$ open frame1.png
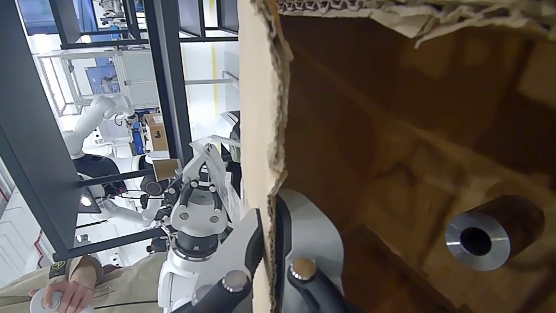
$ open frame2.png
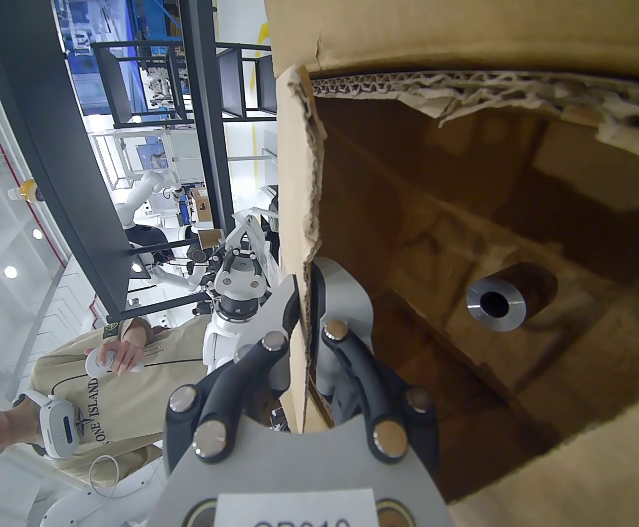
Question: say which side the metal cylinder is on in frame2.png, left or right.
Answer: right

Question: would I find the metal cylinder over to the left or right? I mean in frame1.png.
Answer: right

